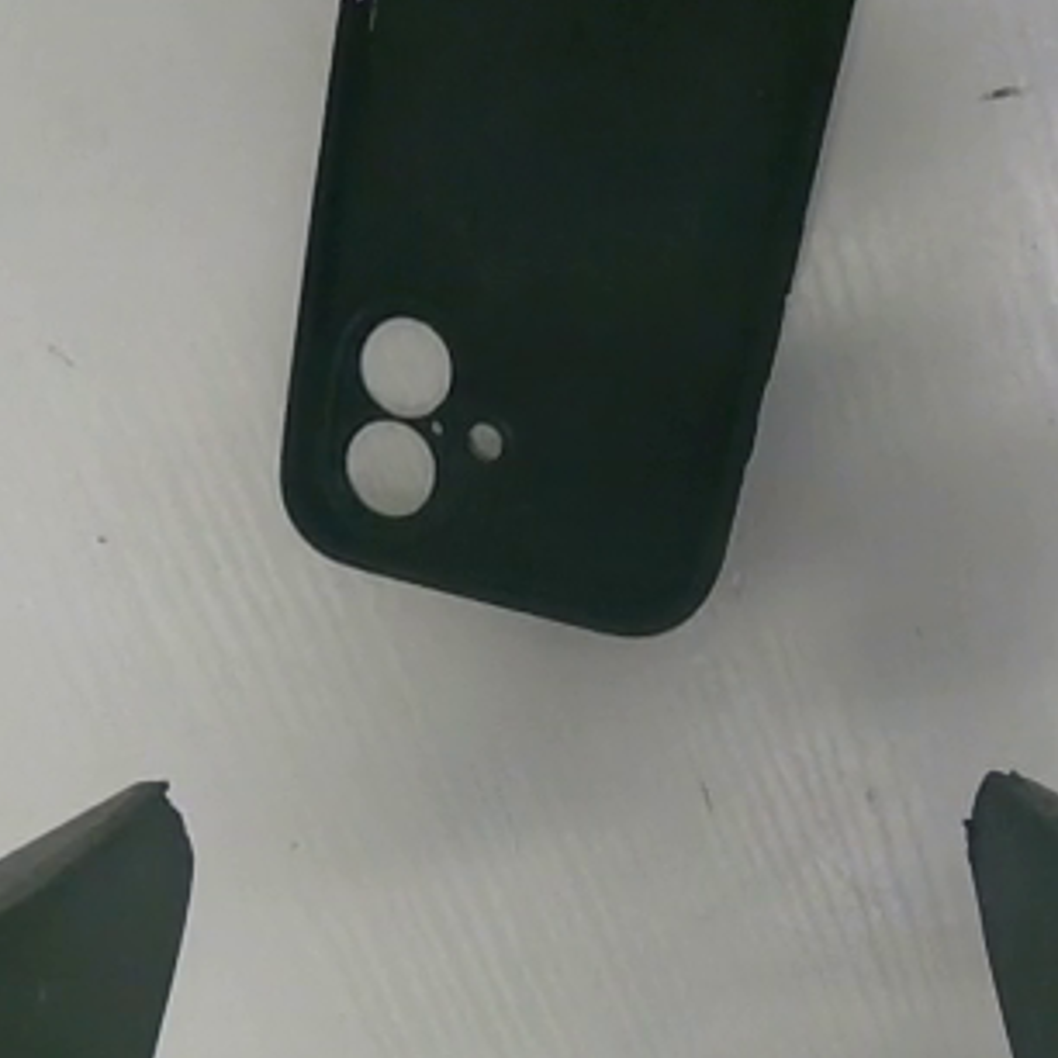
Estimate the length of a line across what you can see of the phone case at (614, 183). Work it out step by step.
Real span ≈ 7.9 cm
Edges: (326, 118), (805, 227)
Apparent span = √((805 - 326)² + (227 - 118)²) = 491 px
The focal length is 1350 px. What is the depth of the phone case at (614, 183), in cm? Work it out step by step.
Depth = focal length · real span / apparent span = 1350 · 7.9 / 491 = 21.7 cm
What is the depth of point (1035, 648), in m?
0.219
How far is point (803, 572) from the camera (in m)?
0.224
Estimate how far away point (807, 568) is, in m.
0.224
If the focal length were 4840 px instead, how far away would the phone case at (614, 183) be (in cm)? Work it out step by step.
Depth = focal length · real span / apparent span = 4840 · 7.9 / 491 = 77.9 cm
